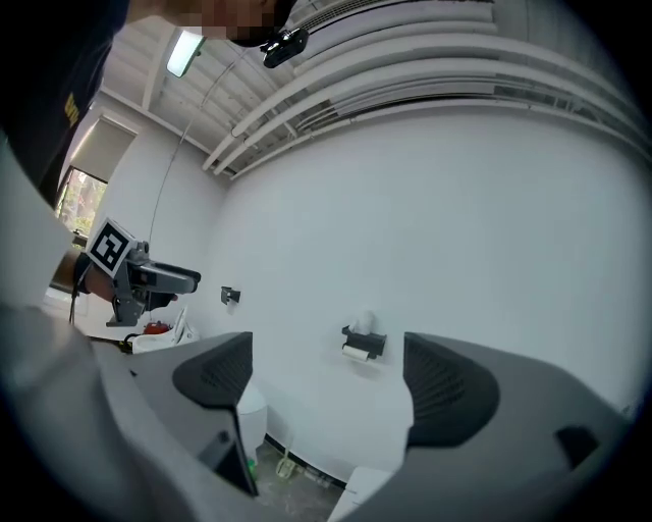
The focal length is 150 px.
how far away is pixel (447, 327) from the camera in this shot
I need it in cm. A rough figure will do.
Approximately 45 cm.

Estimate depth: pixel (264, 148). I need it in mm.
It's roughly 1670 mm from the lens.

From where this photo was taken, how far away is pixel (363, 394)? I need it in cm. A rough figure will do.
53 cm or so.

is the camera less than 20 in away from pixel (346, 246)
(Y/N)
N

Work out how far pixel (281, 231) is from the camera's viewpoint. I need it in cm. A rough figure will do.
Estimated at 104 cm.

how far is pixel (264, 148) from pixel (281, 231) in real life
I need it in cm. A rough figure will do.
That's roughly 148 cm.

